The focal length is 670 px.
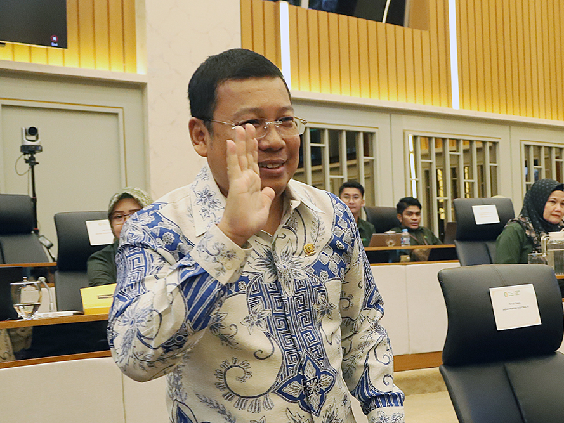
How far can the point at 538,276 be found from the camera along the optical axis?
6.93ft

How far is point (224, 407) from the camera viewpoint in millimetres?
975

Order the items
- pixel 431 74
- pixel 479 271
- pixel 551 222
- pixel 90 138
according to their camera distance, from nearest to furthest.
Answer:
pixel 479 271 < pixel 551 222 < pixel 90 138 < pixel 431 74

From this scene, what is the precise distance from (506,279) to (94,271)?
2136mm

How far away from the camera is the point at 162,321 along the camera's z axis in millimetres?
861

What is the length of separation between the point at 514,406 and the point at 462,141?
6.14 metres

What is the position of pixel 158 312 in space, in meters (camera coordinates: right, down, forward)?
(-0.16, 0.13, 0.86)

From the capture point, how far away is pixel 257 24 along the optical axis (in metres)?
6.23

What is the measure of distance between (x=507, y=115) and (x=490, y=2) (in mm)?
1359

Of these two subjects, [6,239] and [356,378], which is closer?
[356,378]

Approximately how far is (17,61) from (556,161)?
6.71 meters

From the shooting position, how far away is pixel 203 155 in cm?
106

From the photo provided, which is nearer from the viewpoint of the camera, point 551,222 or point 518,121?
point 551,222

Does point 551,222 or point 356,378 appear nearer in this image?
point 356,378

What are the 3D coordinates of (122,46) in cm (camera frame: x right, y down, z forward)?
(-129, -133, 547)

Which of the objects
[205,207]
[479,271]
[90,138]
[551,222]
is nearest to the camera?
[205,207]

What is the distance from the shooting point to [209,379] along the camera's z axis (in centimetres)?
99

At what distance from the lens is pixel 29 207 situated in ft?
12.7

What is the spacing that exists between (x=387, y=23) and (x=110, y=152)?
3401mm

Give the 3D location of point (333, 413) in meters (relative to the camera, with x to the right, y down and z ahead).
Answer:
(0.08, 0.31, 1.02)

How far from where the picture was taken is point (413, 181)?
7287 mm

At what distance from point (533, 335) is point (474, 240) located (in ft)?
8.68

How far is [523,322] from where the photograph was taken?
197 centimetres
